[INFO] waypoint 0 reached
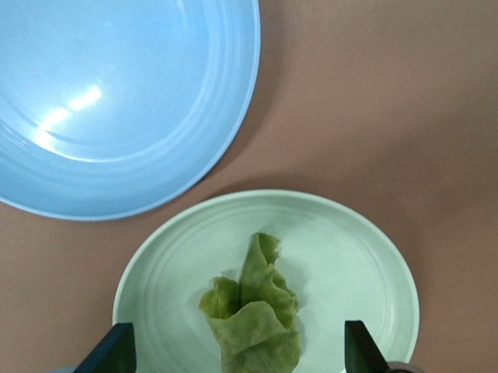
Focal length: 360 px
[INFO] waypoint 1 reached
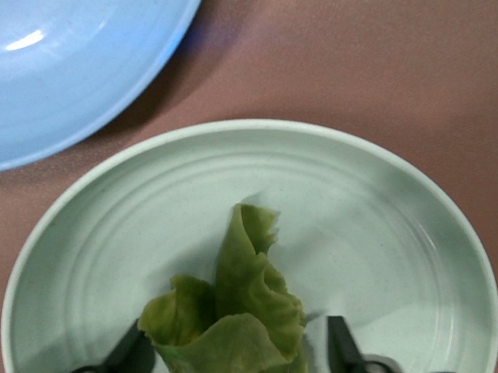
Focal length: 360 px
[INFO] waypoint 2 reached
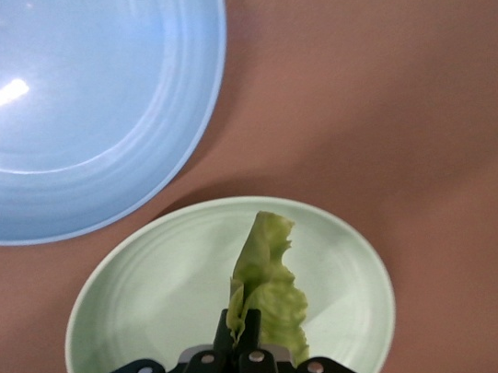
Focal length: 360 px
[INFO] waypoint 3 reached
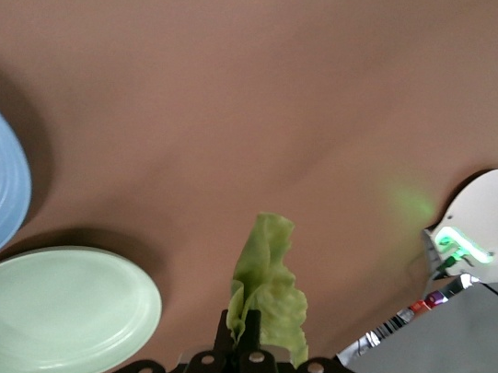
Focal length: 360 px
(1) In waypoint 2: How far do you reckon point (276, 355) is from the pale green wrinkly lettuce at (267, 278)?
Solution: Roughly 3.8 cm
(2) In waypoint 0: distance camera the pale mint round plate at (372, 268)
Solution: Roughly 22.4 cm
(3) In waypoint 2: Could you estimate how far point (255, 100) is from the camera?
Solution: Roughly 19.7 cm
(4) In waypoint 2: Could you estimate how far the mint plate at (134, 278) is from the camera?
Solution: Roughly 20.9 cm
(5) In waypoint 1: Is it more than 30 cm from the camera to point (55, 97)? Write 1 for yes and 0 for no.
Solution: 0
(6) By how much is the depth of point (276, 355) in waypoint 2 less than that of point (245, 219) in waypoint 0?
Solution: 9.9 cm
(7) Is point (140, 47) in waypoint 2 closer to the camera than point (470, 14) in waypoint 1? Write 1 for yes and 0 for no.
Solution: 0
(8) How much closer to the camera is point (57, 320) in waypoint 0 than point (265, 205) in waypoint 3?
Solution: 15.5 cm
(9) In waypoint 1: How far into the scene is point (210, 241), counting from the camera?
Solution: Roughly 15.0 cm
